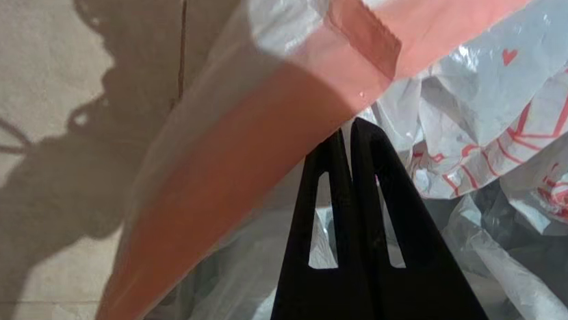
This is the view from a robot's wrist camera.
Q1. Is the camera more than 790mm away from the surface at 147,55?
(a) Yes
(b) No
A1. (b) No

Q2. How distant is the surface at 48,225 from the surface at 68,235?
A2. 18mm

Q3. Give me the depth of the surface at 84,110.
(a) 183mm
(b) 849mm
(c) 394mm
(d) 85mm
A3. (c) 394mm

Q4. From the surface at 19,308, how far is the surface at 84,110?
(a) 198mm
(b) 386mm
(c) 753mm
A4. (a) 198mm

